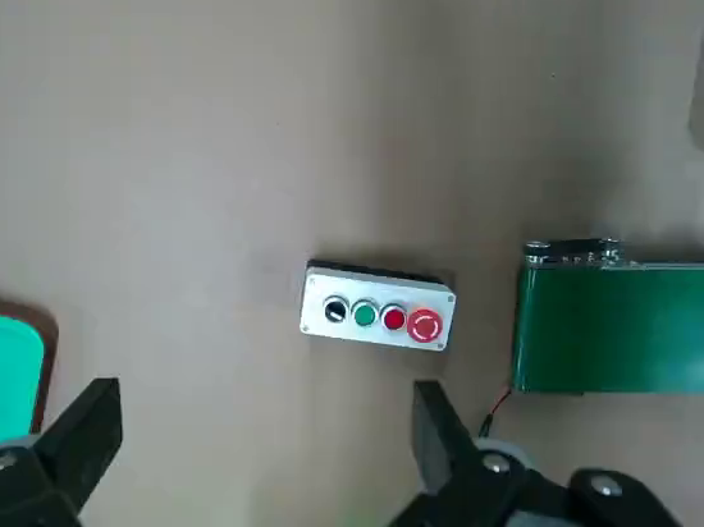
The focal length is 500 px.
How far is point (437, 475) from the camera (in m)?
0.114
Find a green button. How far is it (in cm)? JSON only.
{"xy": [364, 312], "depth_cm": 55.4}
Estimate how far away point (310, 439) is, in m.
0.666
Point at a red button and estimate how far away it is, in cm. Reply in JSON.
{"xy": [424, 321], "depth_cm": 54.8}
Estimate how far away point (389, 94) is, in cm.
58.4
